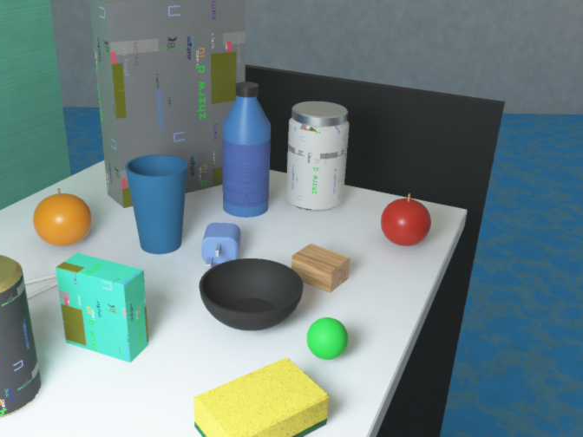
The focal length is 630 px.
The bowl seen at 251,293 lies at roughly 27 inches from the camera.
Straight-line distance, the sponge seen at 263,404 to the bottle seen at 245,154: 16 inches.
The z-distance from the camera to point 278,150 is 49 inches.
